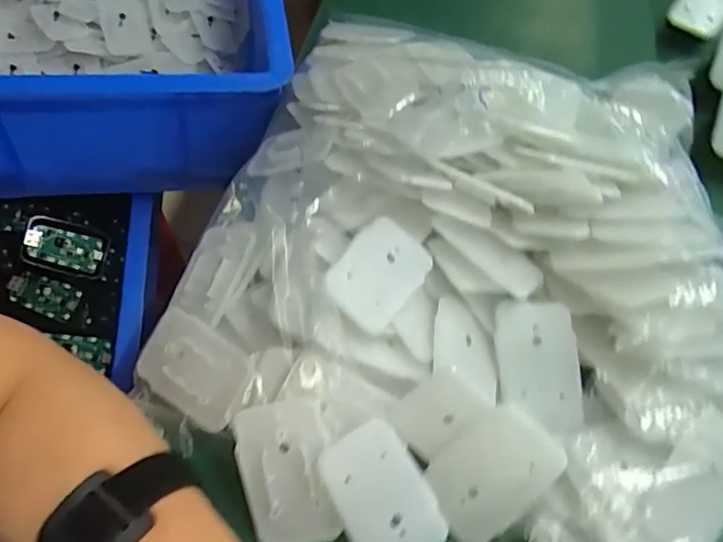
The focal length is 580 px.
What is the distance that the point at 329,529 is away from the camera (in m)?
0.294

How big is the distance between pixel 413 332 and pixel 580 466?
9.8 centimetres

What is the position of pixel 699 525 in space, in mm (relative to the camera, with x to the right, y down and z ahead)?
(151, 113, 293)

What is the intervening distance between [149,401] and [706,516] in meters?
0.273

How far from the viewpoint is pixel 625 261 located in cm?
33.3

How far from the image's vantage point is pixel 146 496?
9.71 inches

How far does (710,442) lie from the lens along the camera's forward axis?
0.981ft

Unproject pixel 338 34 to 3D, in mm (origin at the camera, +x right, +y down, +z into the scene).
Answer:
(-19, -186, 438)

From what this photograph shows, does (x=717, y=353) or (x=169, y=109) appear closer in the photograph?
(x=717, y=353)

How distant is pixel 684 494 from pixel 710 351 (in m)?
0.070

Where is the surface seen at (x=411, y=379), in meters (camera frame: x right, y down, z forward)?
(0.024, 0.055, 0.309)

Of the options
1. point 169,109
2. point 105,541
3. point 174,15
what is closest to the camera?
point 105,541

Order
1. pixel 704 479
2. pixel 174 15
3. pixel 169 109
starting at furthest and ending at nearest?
1. pixel 174 15
2. pixel 169 109
3. pixel 704 479

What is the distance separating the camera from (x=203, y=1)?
54.8cm

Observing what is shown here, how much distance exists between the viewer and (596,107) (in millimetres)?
395

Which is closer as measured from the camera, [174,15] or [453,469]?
[453,469]

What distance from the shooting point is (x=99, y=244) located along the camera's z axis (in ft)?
1.638

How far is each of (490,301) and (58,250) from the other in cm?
36.4

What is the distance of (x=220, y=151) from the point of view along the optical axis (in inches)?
18.59

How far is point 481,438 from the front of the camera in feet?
0.985

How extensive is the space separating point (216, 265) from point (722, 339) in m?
0.268

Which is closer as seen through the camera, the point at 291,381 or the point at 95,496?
the point at 95,496

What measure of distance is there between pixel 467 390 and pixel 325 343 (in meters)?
0.073
